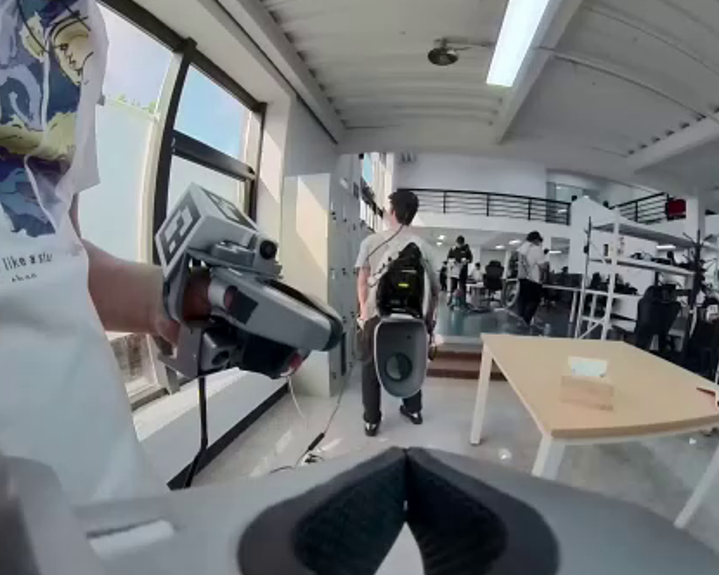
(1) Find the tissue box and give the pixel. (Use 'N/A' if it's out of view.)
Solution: column 591, row 385
